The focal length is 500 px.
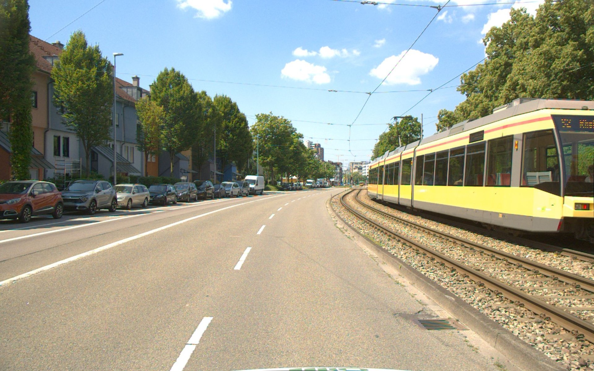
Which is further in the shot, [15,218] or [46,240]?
[15,218]

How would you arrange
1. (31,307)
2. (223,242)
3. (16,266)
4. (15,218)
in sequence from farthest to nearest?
(15,218) → (223,242) → (16,266) → (31,307)

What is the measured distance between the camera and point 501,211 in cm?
1311

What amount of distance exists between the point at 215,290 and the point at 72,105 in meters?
32.1

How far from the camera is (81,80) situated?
33329mm

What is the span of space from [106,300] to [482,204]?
11279 millimetres

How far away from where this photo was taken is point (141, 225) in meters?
17.3

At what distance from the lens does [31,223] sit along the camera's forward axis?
19242mm

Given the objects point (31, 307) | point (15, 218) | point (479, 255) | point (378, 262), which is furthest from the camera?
point (15, 218)

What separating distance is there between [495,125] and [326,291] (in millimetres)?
8843

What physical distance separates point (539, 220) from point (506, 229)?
2682 mm

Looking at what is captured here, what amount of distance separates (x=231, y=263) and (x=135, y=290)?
2654 millimetres

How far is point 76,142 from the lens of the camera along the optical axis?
40010 mm

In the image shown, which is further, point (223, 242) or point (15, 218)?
point (15, 218)

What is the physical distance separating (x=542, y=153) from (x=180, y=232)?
38.7 ft

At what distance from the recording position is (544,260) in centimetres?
1026

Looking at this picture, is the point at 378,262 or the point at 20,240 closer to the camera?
the point at 378,262

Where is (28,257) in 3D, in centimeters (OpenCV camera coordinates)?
(-541, 141, 990)

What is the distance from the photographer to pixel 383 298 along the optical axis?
6.84 metres

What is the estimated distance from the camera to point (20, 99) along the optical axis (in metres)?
24.0

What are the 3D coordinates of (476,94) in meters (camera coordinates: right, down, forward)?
(18.06, -8.71, 51.70)

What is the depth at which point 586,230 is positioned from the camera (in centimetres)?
1094

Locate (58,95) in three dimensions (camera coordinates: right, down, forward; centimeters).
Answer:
(-1619, -552, 3319)
